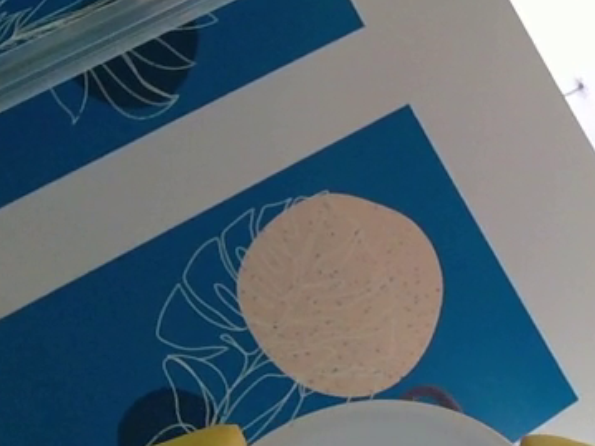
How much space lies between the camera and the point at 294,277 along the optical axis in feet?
2.50

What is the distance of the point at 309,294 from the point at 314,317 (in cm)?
2.7

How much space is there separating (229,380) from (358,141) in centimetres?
31.5

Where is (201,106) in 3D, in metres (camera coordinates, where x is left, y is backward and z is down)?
(0.111, -0.781, -0.136)

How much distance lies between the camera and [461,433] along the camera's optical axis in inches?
3.01

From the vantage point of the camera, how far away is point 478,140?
31.18 inches

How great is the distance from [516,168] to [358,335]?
285 millimetres

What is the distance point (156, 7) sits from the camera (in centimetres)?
76.1

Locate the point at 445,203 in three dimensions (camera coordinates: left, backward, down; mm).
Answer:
(-180, -781, -24)

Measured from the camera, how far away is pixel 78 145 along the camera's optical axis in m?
0.77

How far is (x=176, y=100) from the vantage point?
0.78 metres

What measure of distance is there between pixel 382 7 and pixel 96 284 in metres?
0.47

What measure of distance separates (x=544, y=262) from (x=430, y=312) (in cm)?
15.8

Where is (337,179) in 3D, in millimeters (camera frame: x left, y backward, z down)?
(-48, -779, -51)

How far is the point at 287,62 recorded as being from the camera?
79.1cm

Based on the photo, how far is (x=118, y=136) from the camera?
30.50 inches

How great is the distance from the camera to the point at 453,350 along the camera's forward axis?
75.7 cm

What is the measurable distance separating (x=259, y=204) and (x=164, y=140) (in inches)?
5.19
